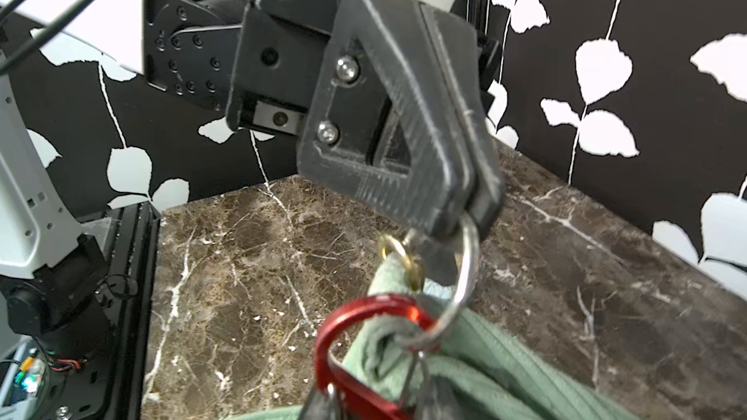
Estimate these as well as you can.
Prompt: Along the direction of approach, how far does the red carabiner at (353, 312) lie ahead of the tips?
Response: 1.0 centimetres

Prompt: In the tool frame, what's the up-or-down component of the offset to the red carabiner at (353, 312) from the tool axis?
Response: up 1.5 centimetres

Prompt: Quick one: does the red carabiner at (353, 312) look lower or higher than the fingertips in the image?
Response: higher

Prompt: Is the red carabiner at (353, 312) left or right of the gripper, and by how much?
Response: left 0.6 centimetres

